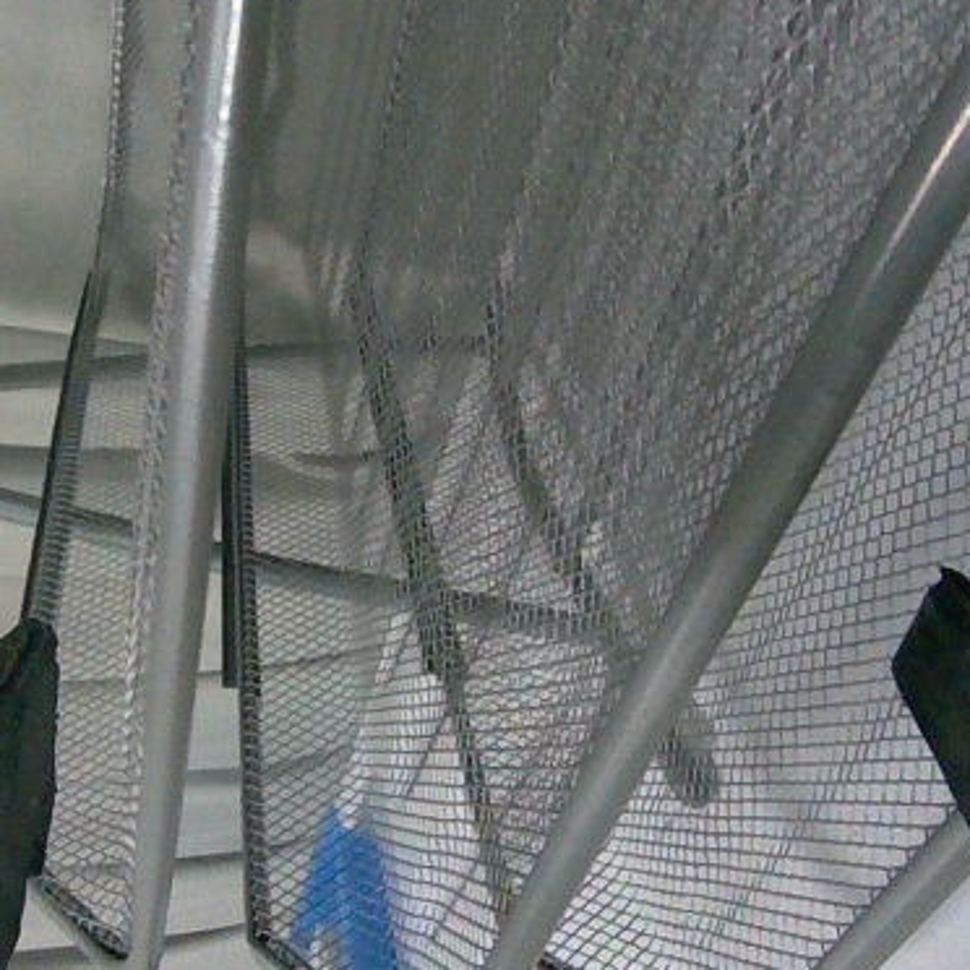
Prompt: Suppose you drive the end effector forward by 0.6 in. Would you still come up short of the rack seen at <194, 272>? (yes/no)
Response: yes

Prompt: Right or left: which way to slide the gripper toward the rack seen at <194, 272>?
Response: left

